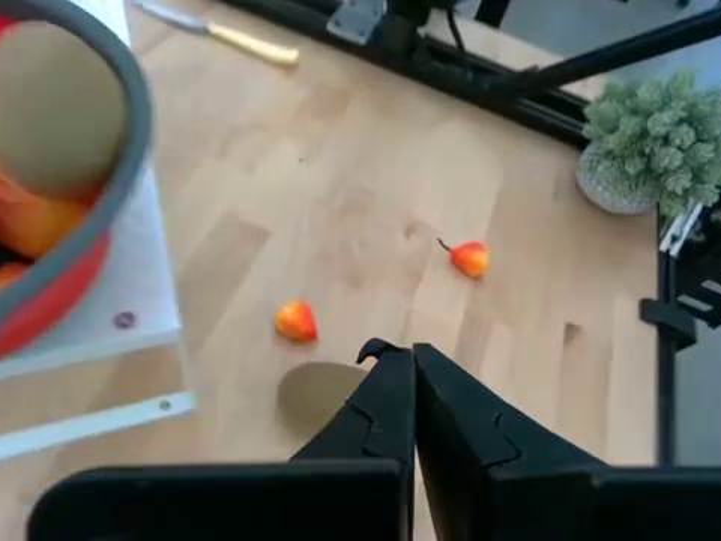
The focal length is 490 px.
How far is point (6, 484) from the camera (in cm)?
30.0
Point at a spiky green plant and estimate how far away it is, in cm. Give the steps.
Position in the image: (660, 136)
Edges: (653, 78), (676, 216)
Size in pixels = sqrt((676 - 653)**2 + (216 - 78)**2) = 140 px
Real size ~ 13.2 cm
Distance from the camera = focal length * real size / size in pixels = 490 * 13.2 / 140 = 46.2 cm
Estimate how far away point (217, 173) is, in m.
0.460
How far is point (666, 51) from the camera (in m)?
0.478
